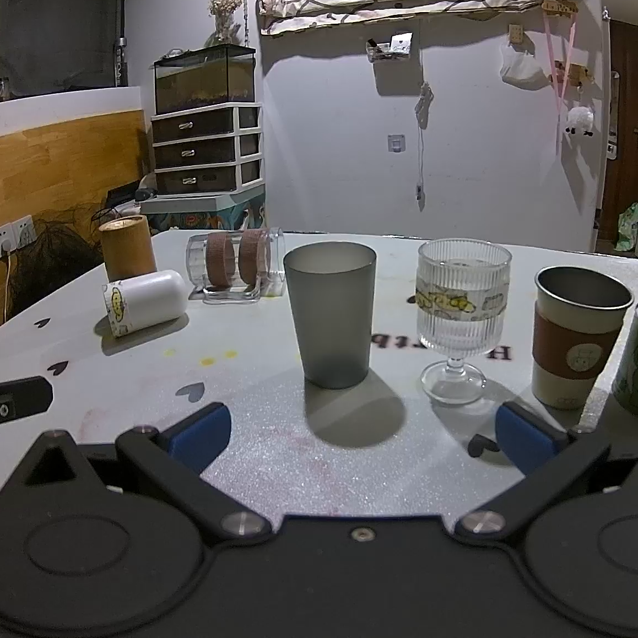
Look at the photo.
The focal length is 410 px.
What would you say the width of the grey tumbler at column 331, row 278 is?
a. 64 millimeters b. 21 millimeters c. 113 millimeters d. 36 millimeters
a
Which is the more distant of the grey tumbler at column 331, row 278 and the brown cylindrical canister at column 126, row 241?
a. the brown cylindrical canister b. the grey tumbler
a
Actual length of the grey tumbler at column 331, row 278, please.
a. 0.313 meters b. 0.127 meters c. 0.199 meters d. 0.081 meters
b
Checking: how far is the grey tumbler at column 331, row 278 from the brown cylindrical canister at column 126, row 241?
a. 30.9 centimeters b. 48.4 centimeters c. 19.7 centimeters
a
